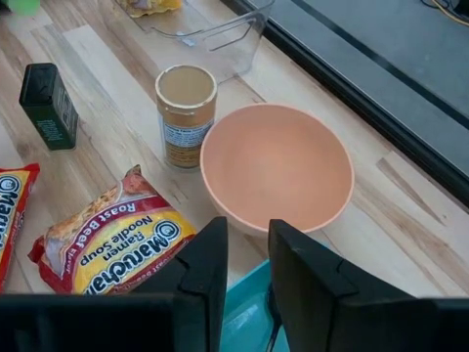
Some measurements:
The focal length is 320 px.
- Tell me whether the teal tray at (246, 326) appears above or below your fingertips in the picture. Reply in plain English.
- The teal tray at (246, 326) appears below the fingertips in the picture.
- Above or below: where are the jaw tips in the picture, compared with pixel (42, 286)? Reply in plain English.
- In the picture, the jaw tips are above pixel (42, 286).
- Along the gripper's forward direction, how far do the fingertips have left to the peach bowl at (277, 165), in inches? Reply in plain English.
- The remaining forward travel before the fingers are even with the peach bowl at (277, 165) is 10.1 in.
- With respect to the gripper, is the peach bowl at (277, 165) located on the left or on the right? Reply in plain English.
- To grasp the peach bowl at (277, 165), the jaws have to slide right.
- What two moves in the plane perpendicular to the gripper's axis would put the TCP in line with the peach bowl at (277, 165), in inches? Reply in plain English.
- To line the gripper up with the peach bowl at (277, 165) in its own frame, it should move 2.2 in to the right and 2.4 in down.
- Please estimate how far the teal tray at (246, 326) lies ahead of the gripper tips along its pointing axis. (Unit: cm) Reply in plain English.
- The axial distance from the jaws to the teal tray at (246, 326) is 12.8 cm.
